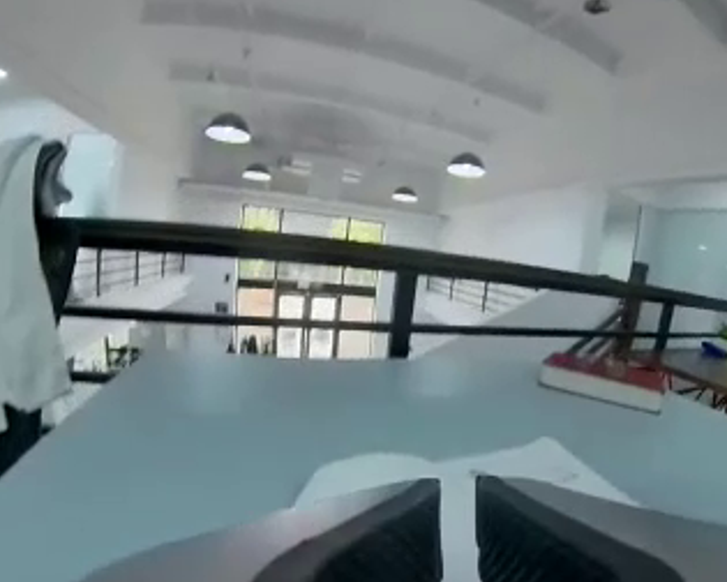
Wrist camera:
[INFO] depth to the surface at x=358, y=306: 7.41 m
[INFO] Euclidean the surface at x=167, y=292–the surface at x=645, y=488: 6.57 m
[INFO] the surface at x=645, y=488 camera depth: 0.31 m
[INFO] nearest pick (the surface at x=550, y=45, the surface at x=167, y=292): The surface at x=550, y=45
[INFO] depth at the surface at x=714, y=116: 2.13 m
[INFO] range offset the surface at x=679, y=245 behind the surface at x=215, y=391: 3.02 m
